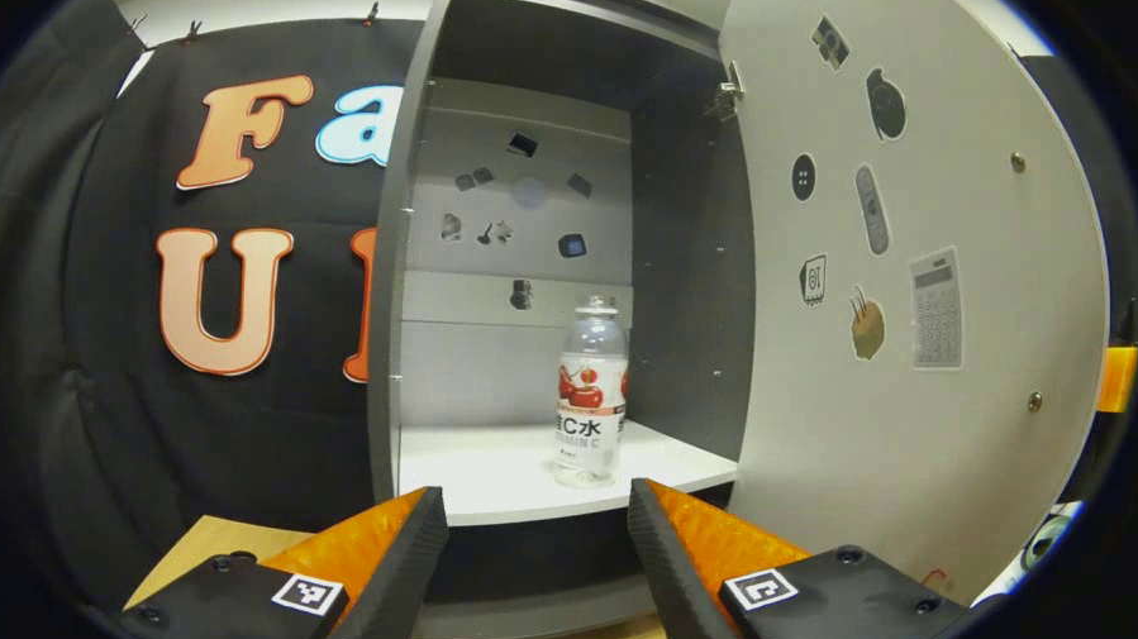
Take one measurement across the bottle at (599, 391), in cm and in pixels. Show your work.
Real size ≈ 6.0 cm
Edge pixels: (558, 390), (624, 392)
Apparent size = sqrt((624 - 558)^2 + (392 - 390)^2) = 66 px
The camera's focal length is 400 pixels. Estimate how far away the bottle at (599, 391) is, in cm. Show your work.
Depth = focal length * real size / apparent size = 400 * 6.0 / 66 = 36.4 cm
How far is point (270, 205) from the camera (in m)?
0.609
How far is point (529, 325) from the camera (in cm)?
61.7
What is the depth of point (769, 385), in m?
0.349
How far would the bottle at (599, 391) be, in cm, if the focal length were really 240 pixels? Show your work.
Depth = focal length * real size / apparent size = 240 * 6.0 / 66 = 21.8 cm
